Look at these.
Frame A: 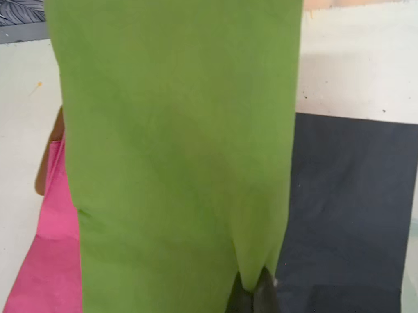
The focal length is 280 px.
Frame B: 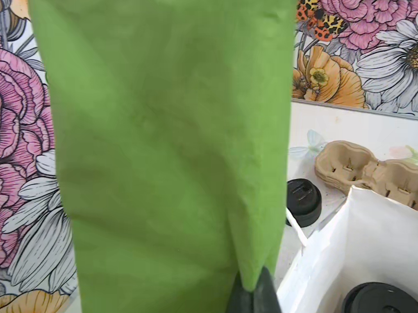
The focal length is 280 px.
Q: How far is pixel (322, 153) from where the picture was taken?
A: 54.3 cm.
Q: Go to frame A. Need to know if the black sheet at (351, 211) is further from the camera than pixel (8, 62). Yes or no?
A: No.
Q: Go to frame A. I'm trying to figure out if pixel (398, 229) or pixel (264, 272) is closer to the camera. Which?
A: Pixel (264, 272).
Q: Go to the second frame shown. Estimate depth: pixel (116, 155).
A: 10.8 cm.
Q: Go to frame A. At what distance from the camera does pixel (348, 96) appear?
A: 22.3 cm.
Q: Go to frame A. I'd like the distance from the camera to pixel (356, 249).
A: 15.0 cm.
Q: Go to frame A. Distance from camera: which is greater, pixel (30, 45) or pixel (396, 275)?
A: Pixel (30, 45).
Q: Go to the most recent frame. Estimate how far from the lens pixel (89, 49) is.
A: 10.1 cm.
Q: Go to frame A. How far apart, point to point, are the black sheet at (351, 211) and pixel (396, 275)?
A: 3.9 cm.
